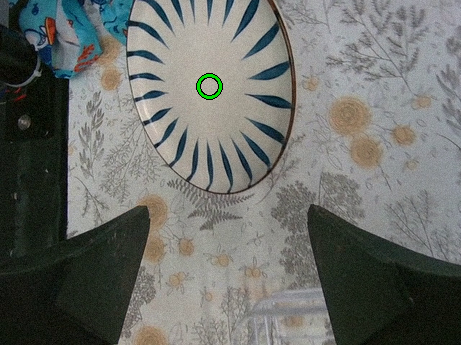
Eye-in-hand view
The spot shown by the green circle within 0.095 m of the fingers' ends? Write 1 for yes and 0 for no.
0
